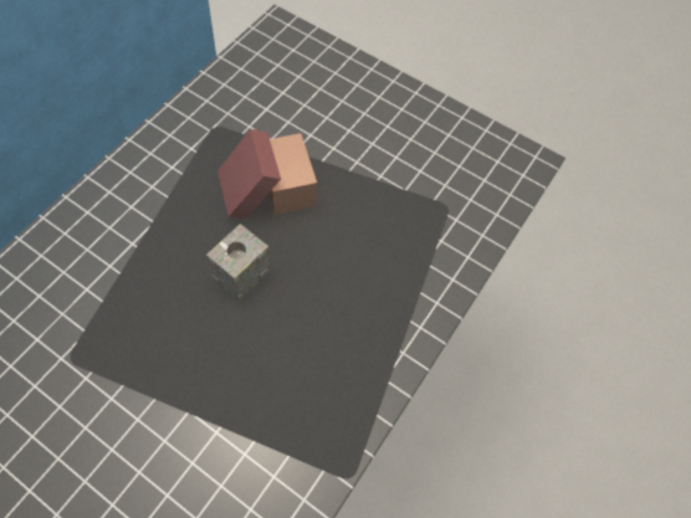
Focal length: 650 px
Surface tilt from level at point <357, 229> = 0 degrees
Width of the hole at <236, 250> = 2.8 centimeters
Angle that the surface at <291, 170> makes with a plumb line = 90 degrees
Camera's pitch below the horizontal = 62 degrees
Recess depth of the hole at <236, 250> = 2.6 centimeters
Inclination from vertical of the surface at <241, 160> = 34 degrees
